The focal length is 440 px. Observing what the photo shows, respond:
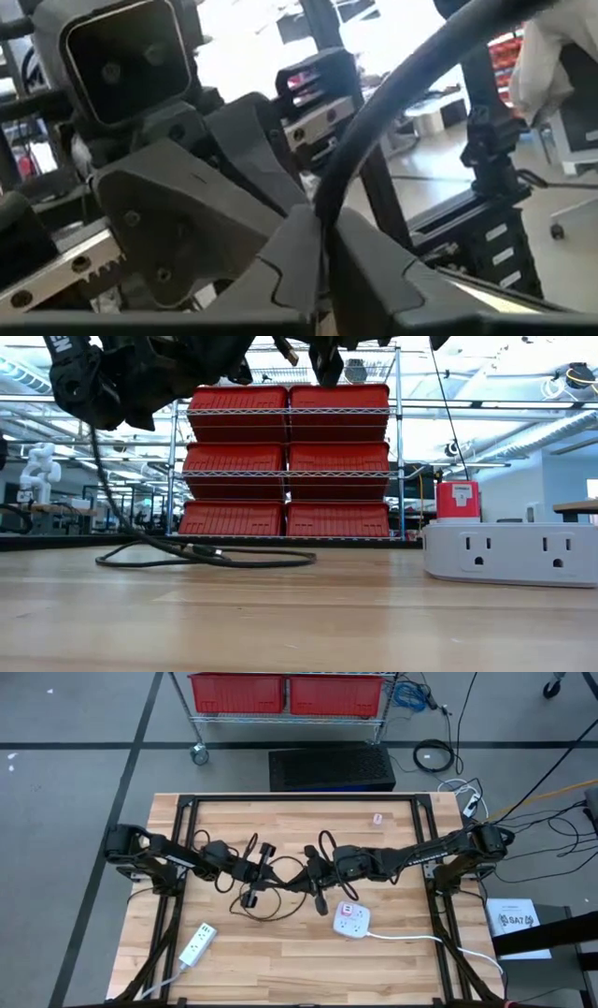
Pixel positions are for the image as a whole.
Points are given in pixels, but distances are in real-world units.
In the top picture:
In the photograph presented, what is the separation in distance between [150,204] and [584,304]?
5.762 ft

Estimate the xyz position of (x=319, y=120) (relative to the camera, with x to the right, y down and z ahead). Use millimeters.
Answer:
(9, -23, 211)

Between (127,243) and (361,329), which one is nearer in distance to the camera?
(361,329)

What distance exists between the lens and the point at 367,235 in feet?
0.28

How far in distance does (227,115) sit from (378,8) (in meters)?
4.93

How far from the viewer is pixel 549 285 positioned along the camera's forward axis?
1672mm

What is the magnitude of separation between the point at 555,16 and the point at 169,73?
1.71m

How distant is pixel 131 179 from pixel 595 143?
188.0 centimetres

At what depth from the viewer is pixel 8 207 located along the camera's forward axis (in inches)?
5.54

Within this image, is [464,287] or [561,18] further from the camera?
[561,18]

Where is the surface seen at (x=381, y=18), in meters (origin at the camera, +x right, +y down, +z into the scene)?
(0.892, -1.637, 4.723)

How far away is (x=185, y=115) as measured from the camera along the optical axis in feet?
0.57

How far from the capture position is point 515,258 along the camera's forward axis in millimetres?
732

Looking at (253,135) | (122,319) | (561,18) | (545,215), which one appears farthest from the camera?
(545,215)

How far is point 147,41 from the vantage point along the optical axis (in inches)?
6.53

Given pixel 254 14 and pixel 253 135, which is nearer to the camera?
pixel 253 135

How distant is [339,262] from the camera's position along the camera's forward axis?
0.09 m

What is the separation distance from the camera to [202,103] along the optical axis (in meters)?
0.19

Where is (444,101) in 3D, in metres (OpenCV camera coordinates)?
(1.549, -0.710, 4.679)

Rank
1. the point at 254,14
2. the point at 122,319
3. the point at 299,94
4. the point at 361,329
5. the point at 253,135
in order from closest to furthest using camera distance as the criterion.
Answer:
the point at 122,319 < the point at 361,329 < the point at 253,135 < the point at 299,94 < the point at 254,14

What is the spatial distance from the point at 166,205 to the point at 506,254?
2.317 feet

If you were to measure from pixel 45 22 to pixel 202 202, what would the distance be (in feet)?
0.30

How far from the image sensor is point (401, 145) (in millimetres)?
4772
